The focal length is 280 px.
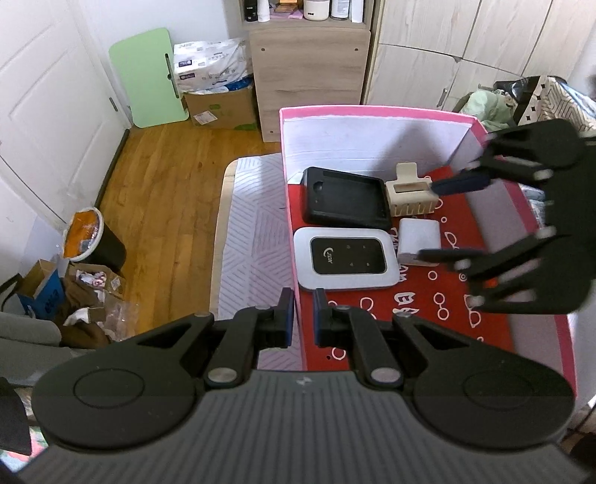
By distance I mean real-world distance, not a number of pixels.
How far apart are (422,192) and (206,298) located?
2.802 ft

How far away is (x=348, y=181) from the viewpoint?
282 mm

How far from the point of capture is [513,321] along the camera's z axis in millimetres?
194

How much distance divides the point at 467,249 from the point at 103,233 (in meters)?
1.075

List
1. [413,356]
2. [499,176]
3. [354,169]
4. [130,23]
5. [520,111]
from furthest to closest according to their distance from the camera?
[130,23], [520,111], [354,169], [499,176], [413,356]

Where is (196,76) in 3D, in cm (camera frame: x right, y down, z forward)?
(-45.2, -66.0, 100.2)

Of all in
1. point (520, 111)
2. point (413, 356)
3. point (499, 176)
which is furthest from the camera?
point (520, 111)

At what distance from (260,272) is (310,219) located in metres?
0.068

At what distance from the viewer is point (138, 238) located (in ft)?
3.416

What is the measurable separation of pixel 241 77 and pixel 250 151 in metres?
0.352

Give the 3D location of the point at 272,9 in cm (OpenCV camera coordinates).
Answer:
(-10.9, -82.8, 80.2)

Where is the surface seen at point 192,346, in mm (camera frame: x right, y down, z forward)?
(-31, 33, 70)

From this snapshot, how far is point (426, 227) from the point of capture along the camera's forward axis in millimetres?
255

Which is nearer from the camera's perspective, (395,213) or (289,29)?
(395,213)

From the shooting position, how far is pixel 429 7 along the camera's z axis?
0.650 metres

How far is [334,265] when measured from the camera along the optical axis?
23.3 cm

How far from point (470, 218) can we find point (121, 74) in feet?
5.222

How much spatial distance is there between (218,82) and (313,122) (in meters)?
1.102

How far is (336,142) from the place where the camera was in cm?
25.4

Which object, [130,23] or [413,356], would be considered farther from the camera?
[130,23]

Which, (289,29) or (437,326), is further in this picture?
(289,29)

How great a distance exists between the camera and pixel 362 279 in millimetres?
231

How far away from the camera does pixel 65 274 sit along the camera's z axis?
78.5 cm
